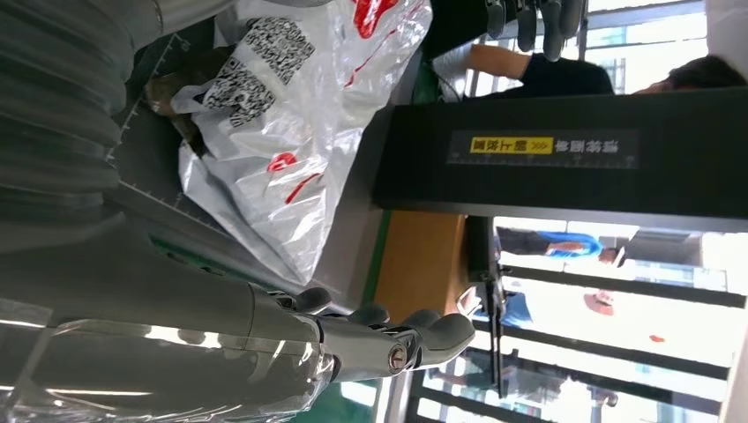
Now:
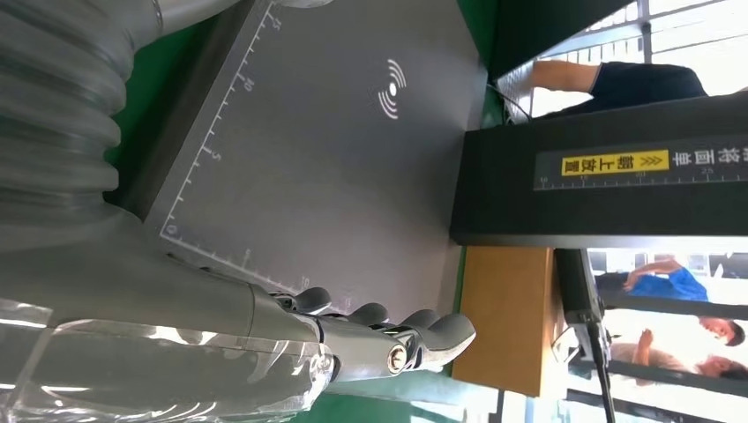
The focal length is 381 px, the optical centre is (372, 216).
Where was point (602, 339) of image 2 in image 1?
[497, 296]
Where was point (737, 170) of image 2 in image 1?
[597, 159]
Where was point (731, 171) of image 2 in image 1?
[593, 159]
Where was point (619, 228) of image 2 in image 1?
[509, 200]
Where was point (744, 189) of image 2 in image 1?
[599, 174]
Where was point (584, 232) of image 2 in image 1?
[482, 201]
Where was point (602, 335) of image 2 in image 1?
[497, 292]
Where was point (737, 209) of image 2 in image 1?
[593, 189]
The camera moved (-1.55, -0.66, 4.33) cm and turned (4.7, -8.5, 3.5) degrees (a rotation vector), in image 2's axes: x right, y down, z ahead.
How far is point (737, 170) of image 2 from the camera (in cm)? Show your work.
Match in image 1: (597, 159)
Lens distortion: small
Corrected for the turn = (597, 159) rotated by (-4.7, 8.5, -3.5) degrees = (675, 170)
Disparity in x = 675 - 737 = -62 px
Pixels from centre = 675 - 372 = 303 px
Depth = (focal length * move right - pixels from centre * move ahead) / disparity = (381 * (-1.55) - 303 * 4.33) / (-62) = (-590.55 - 1311.99) / (-62) = -1902.54 / (-62) = 30.7 cm
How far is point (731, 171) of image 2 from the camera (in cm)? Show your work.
Match in image 1: (593, 159)
Lens distortion: small
Corrected for the turn = (593, 159) rotated by (-4.7, 8.5, -3.5) degrees = (670, 170)
Disparity in x = 670 - 731 = -61 px
Pixels from centre = 670 - 372 = 298 px
Depth = (focal length * move right - pixels from centre * move ahead) / disparity = (381 * (-1.55) - 298 * 4.33) / (-61) = (-590.55 - 1290.34) / (-61) = -1880.89 / (-61) = 30.8 cm
